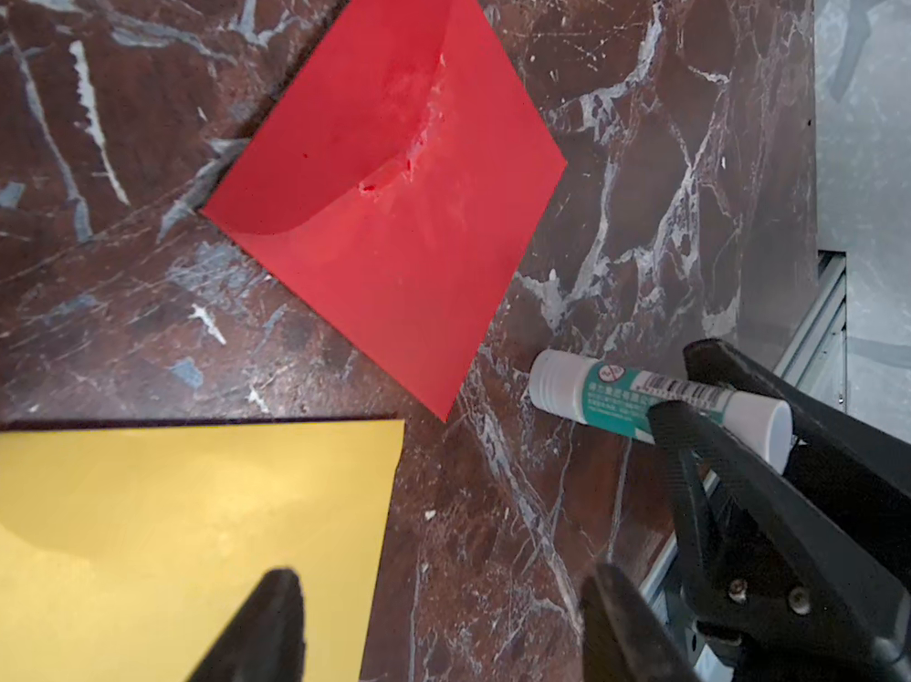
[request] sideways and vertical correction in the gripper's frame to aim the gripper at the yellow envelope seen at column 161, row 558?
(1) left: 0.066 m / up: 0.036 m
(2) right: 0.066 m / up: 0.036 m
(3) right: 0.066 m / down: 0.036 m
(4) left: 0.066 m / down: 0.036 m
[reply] (4)
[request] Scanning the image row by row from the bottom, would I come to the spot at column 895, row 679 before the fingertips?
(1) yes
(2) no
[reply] (1)
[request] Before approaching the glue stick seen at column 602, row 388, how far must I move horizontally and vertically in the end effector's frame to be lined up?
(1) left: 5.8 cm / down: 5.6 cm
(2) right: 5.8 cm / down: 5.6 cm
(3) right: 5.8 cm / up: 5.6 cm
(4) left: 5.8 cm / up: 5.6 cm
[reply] (2)
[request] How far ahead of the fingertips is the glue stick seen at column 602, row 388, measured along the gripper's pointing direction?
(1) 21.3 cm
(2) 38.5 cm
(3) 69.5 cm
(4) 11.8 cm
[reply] (4)
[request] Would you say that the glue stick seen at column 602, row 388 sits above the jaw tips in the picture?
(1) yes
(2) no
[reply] (1)
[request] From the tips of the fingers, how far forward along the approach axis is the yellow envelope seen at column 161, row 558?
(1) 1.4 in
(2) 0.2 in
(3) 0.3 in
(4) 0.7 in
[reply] (1)
